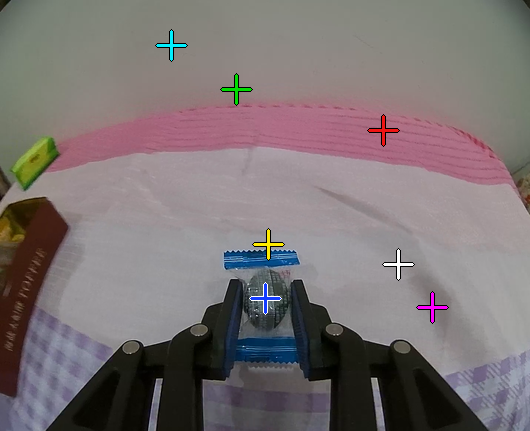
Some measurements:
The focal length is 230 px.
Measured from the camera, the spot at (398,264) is 15.6 centimeters away.
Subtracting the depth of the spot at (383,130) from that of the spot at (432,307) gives -17.8 centimeters.
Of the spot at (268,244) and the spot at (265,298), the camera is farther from the spot at (268,244).
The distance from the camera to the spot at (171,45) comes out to 29.1 centimeters.
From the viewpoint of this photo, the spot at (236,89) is 35.3 centimeters away.
